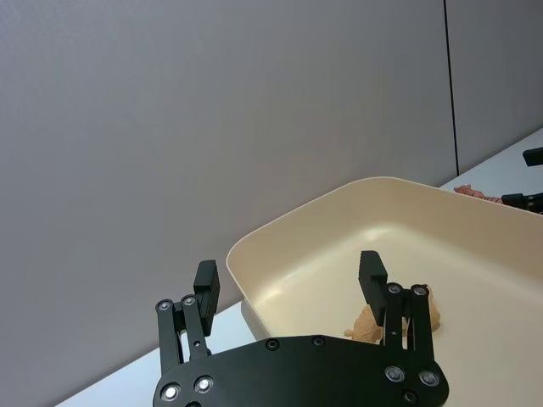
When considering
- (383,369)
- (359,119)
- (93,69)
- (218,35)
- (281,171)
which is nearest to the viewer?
(383,369)

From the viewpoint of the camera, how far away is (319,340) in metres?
0.120

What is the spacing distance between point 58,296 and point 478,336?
0.386 metres

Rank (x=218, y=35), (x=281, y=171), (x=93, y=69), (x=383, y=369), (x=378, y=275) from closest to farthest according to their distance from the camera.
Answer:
(x=383, y=369)
(x=378, y=275)
(x=93, y=69)
(x=218, y=35)
(x=281, y=171)

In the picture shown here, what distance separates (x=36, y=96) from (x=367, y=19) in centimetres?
36.0

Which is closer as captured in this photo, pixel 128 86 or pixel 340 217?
pixel 128 86

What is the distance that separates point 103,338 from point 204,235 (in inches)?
5.90

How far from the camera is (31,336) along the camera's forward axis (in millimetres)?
318

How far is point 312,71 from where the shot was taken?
0.385 m

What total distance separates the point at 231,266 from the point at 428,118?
0.356 meters

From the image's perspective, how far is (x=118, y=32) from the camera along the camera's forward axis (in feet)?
0.950

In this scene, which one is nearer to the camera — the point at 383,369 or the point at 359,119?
the point at 383,369

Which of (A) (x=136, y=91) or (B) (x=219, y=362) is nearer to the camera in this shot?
(B) (x=219, y=362)

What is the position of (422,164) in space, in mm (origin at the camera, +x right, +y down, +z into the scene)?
(228, -51, 507)

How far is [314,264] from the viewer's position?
1.400 ft

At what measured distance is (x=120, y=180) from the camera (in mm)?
321

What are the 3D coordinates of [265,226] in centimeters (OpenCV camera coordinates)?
(-0.8, 3.4, 40.0)

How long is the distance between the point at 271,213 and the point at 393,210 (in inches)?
6.48

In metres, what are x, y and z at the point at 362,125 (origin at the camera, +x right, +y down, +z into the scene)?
(0.117, -0.096, 0.437)

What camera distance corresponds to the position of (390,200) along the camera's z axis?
43.9 cm

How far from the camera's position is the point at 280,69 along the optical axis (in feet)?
1.202

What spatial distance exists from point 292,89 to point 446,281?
10.48 inches

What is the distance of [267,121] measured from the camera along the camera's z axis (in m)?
0.375
